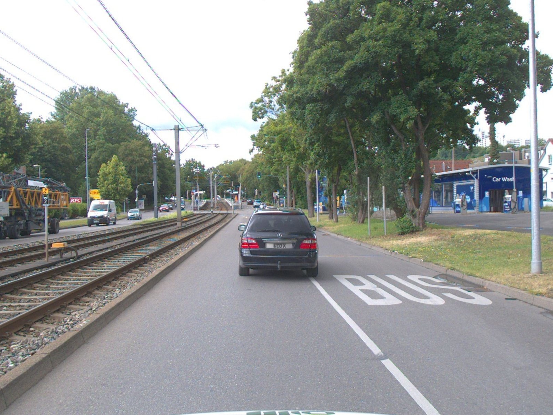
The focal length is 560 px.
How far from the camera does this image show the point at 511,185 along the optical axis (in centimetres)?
5417

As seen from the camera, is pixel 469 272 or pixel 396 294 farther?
pixel 469 272

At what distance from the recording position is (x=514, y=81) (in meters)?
20.5

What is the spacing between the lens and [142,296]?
943 centimetres

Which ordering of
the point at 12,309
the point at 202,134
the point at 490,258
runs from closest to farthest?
the point at 12,309 < the point at 490,258 < the point at 202,134

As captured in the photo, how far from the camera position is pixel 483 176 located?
176ft

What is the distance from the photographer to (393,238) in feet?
74.2

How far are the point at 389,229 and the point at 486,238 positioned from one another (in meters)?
9.19

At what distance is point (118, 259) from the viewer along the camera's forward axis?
16.6m

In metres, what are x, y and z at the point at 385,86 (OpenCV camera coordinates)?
(4.39, -4.66, 22.61)

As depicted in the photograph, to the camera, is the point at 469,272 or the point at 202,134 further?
the point at 202,134

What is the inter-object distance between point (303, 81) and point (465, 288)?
14660 millimetres

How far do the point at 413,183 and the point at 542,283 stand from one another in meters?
15.7

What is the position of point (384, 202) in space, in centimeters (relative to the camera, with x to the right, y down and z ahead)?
(476, -22, 2464)

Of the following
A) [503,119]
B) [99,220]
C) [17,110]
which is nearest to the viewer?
[503,119]

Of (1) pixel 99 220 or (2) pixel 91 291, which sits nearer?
(2) pixel 91 291

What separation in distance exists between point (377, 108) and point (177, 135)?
22.6m

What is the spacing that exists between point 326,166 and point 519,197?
26787 millimetres

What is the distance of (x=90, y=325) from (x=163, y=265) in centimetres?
720

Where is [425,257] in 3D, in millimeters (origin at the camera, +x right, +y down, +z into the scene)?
(4141, 1325, 15599)

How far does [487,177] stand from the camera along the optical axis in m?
53.7

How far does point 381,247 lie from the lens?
2017cm

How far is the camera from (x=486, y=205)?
53.8m
